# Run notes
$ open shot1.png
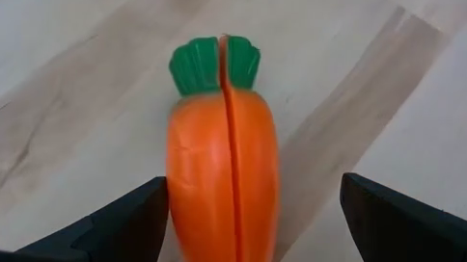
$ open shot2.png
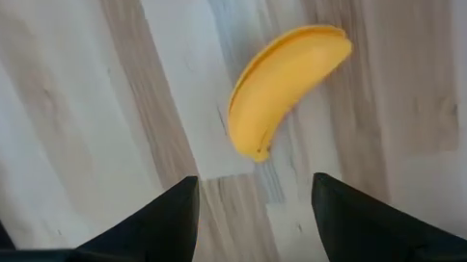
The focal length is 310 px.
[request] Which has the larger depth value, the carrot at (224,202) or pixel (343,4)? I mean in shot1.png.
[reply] That's pixel (343,4).
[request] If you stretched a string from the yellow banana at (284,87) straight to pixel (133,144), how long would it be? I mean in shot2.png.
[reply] Best guess: 130 mm.
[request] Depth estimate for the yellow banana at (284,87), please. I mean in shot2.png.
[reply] The yellow banana at (284,87) sits about 178 mm away.
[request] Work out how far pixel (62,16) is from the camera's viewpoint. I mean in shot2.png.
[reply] About 217 mm from the camera.
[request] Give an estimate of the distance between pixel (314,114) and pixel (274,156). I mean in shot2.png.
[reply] 41 mm
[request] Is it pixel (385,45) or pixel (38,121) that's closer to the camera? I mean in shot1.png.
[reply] Pixel (38,121) is nearer the lens.
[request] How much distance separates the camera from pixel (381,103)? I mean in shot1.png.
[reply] It's 140 mm away.
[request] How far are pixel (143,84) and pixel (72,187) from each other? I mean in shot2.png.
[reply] ~123 mm
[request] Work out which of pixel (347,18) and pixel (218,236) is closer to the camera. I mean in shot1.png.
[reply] Going with pixel (218,236).
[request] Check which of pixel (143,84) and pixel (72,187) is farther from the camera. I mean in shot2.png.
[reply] Pixel (72,187), it's more distant.
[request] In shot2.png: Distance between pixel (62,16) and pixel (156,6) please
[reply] Roughly 73 mm in a straight line.
